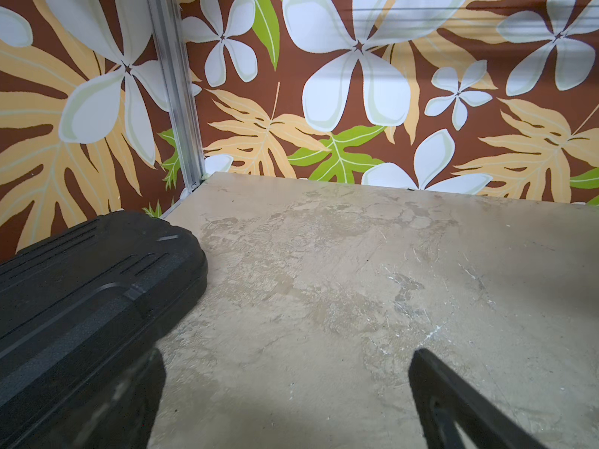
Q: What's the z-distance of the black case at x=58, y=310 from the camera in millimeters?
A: 166 mm
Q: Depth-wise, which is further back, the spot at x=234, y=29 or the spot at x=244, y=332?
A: The spot at x=234, y=29
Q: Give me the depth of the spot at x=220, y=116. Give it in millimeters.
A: 495 mm
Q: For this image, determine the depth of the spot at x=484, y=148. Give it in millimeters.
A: 458 mm
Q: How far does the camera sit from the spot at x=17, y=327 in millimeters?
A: 155 mm
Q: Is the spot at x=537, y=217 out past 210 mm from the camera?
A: Yes
